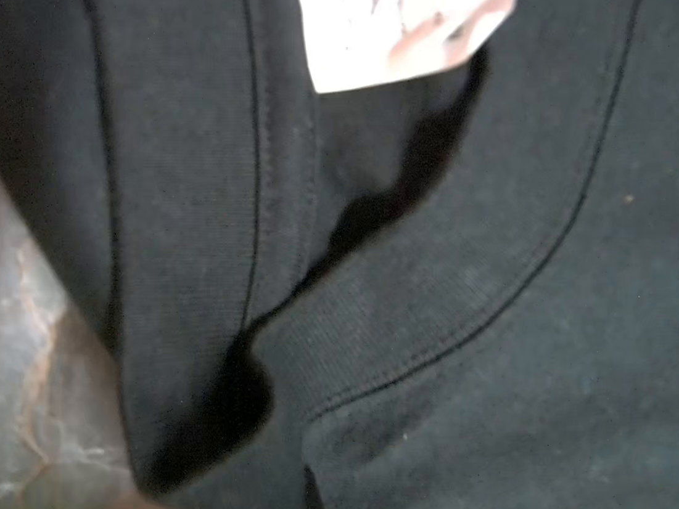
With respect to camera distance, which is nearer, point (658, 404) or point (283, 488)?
point (283, 488)

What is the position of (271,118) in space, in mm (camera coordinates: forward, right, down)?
(68, -12, -21)

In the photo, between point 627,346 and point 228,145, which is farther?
point 627,346

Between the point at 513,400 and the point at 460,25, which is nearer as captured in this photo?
the point at 460,25

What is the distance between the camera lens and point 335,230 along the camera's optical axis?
78mm

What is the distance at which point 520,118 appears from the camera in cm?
8.3

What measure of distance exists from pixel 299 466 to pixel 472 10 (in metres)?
0.081

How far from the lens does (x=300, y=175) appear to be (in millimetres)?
72

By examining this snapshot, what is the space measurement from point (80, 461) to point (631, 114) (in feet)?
0.427

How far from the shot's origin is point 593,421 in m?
0.104

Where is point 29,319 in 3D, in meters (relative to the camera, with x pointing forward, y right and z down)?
(0.072, -0.060, 0.012)

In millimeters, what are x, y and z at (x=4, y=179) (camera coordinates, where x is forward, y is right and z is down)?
(65, -59, -12)

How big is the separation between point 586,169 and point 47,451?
4.82 inches

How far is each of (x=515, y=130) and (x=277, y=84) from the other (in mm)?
45

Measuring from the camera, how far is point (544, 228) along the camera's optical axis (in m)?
0.090

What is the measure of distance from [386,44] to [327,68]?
0.010 m

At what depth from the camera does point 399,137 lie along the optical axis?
0.254ft

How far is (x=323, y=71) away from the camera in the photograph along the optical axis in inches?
2.76

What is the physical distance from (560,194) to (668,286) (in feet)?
0.111

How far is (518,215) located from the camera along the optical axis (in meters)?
0.086

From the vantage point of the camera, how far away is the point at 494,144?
0.081 m
